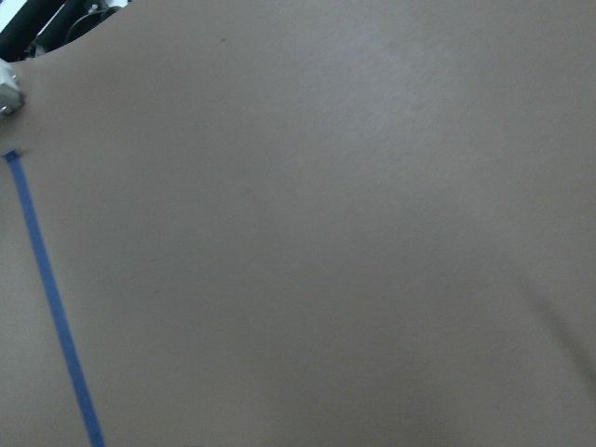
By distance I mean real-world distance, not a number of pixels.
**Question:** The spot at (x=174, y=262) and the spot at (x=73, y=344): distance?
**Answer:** Around 9.0 cm

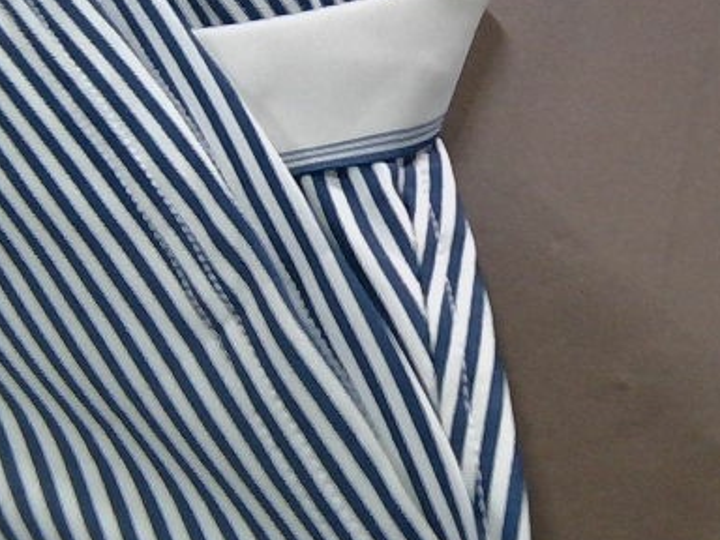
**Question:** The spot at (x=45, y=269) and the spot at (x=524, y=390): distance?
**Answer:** Around 11.6 cm

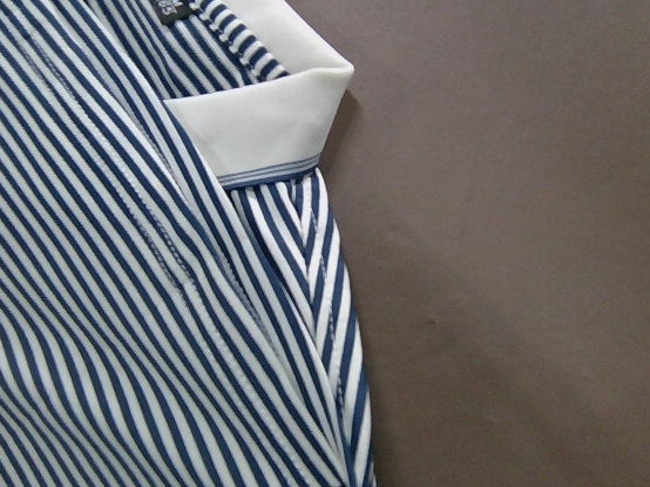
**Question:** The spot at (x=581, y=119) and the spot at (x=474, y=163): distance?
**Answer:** Around 4.3 cm

